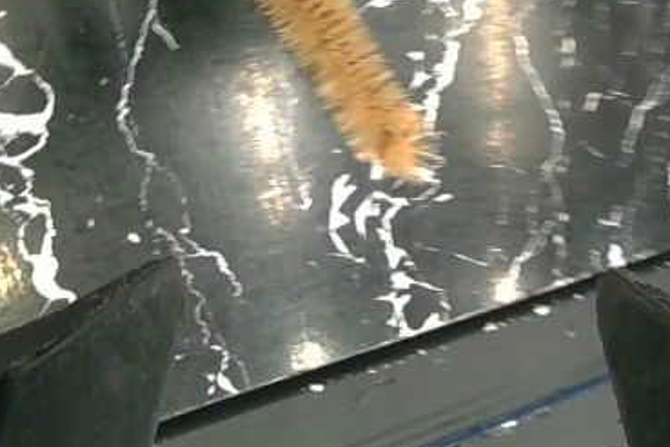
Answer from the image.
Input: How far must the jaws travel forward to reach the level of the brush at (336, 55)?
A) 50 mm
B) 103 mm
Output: B) 103 mm
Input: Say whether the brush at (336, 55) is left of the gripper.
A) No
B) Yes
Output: B) Yes
